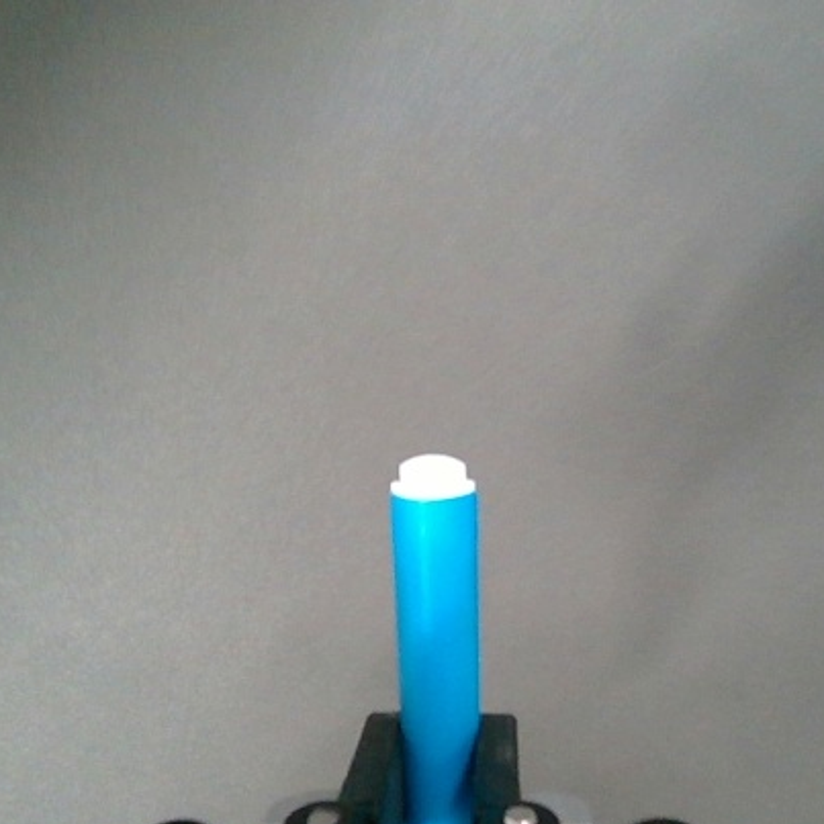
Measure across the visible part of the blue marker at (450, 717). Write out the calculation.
Real span ~ 1.4 cm
Edges: (401, 717), (479, 717)
Span in the image = 479 - 401 = 78 px
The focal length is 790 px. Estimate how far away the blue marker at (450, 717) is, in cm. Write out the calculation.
Depth = focal length * real span / span in the image = 790 * 1.4 / 78 = 14.2 cm
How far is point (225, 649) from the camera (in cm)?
30.7
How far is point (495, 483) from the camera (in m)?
0.30
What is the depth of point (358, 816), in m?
0.12
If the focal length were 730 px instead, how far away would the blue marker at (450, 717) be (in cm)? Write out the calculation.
Depth = focal length * real span / span in the image = 730 * 1.4 / 78 = 13.1 cm
